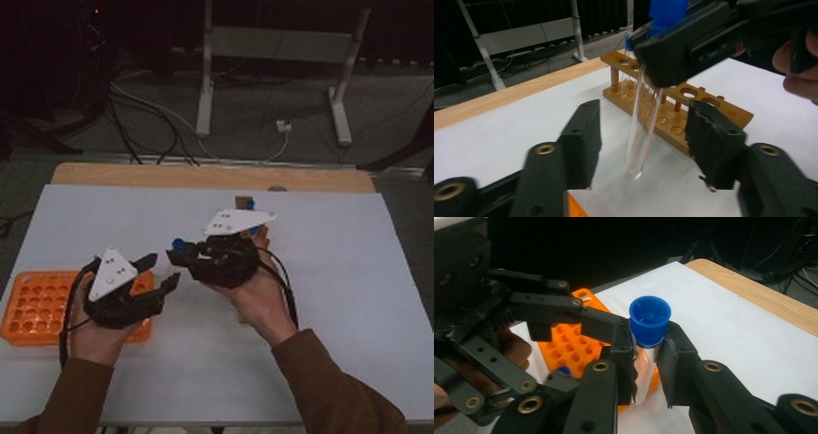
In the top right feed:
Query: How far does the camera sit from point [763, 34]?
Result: 0.080 metres or so.
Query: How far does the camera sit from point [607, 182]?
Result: 0.247 metres or so.
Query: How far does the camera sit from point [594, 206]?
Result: 0.223 metres or so.
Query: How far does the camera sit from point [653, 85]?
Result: 0.091 metres or so.
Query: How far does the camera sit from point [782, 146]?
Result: 0.292 metres or so.
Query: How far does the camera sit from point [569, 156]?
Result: 0.077 metres or so.
